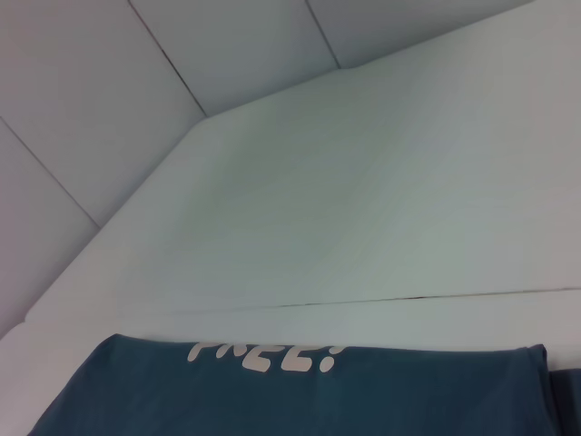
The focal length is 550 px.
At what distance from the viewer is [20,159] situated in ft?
3.100

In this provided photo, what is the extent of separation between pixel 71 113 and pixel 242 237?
516 mm

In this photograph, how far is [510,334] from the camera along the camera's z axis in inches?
15.14

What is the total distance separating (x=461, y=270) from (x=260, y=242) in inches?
11.15

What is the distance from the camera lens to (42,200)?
97.0 centimetres

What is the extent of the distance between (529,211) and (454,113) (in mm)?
236

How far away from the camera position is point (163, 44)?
1164mm

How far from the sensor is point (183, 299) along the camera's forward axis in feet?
2.178

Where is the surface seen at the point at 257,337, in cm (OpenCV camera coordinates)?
(-3.7, 11.2, 52.9)

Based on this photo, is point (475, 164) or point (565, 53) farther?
point (565, 53)

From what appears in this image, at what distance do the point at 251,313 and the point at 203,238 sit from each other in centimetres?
23.0

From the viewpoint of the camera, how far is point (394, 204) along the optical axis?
0.585 meters

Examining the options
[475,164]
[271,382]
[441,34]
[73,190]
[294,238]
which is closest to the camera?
[271,382]

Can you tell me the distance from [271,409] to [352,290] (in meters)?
0.130

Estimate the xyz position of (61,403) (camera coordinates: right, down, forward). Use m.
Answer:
(-0.247, 0.193, 0.584)

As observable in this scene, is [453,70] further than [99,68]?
No

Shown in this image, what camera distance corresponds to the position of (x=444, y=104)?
0.700m

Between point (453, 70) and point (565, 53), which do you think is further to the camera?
point (453, 70)

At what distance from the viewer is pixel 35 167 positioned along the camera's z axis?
0.965m

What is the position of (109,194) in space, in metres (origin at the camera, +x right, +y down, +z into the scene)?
(-0.362, -0.050, 1.072)

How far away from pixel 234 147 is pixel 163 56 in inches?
13.13

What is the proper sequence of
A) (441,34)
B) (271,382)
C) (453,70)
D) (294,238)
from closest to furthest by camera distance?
(271,382) → (294,238) → (453,70) → (441,34)

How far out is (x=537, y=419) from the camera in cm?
31.9
